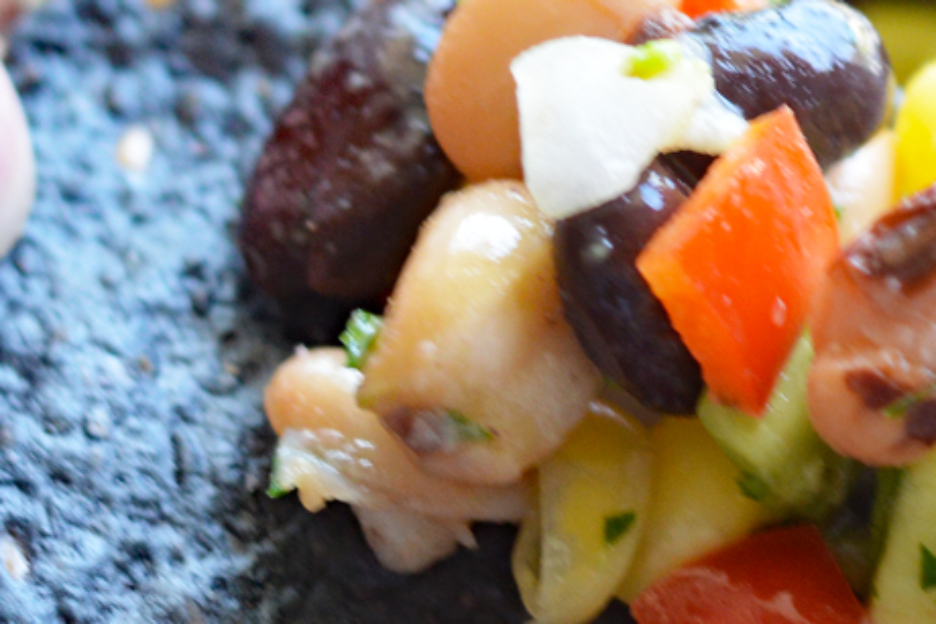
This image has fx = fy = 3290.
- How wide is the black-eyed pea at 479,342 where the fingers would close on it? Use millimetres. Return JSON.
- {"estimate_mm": 7}
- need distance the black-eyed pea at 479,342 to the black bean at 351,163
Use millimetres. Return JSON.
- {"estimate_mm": 12}
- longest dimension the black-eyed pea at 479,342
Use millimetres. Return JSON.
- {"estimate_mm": 11}
